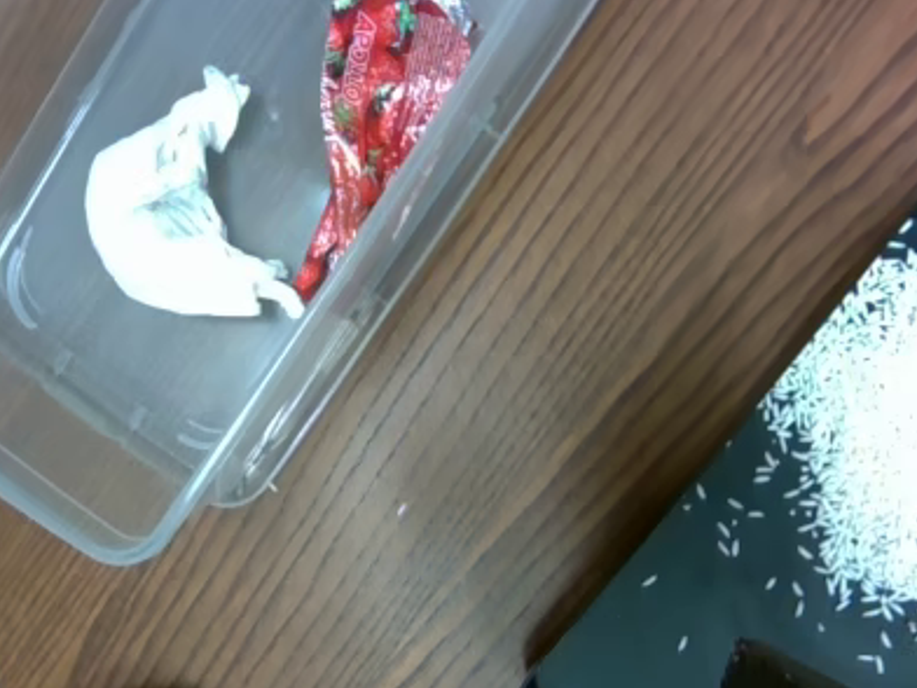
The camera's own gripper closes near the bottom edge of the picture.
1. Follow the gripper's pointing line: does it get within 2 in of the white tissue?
nope
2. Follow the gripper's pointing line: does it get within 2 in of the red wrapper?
nope
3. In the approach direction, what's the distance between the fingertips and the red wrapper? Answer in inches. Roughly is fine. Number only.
10
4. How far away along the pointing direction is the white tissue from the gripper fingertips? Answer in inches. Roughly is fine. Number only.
9
